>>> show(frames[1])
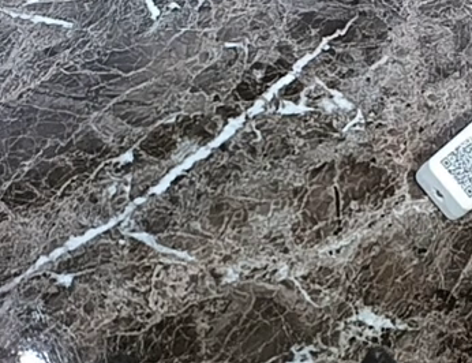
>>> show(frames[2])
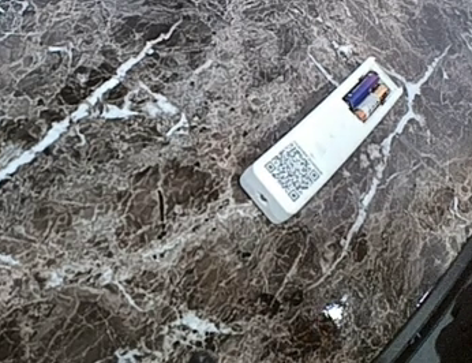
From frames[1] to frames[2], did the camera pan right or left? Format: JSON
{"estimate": "right"}
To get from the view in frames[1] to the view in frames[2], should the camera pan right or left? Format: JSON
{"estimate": "right"}
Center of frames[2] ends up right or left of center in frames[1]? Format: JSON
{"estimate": "right"}
